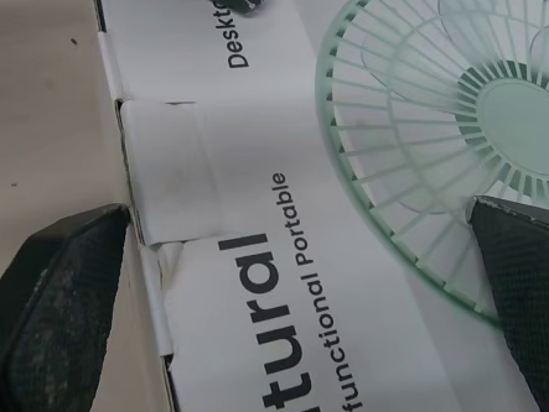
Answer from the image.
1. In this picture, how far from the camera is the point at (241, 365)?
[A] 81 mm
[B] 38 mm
A
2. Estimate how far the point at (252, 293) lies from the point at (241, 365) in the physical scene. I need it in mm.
12 mm
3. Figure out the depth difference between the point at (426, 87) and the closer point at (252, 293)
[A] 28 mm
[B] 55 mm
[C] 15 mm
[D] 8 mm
A
